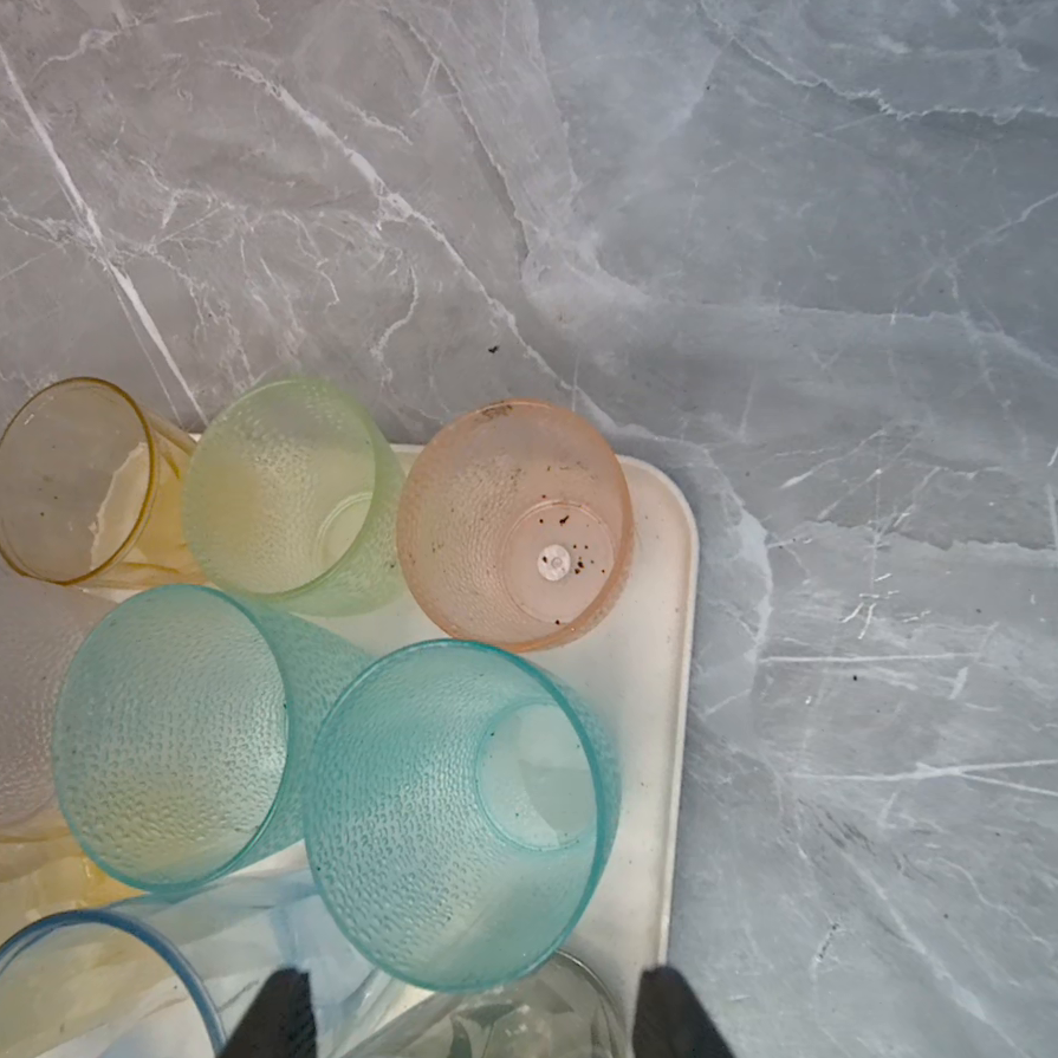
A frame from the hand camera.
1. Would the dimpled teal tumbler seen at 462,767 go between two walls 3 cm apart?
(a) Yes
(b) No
b
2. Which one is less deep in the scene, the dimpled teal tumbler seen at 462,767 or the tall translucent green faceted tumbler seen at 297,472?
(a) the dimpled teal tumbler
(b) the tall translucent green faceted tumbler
a
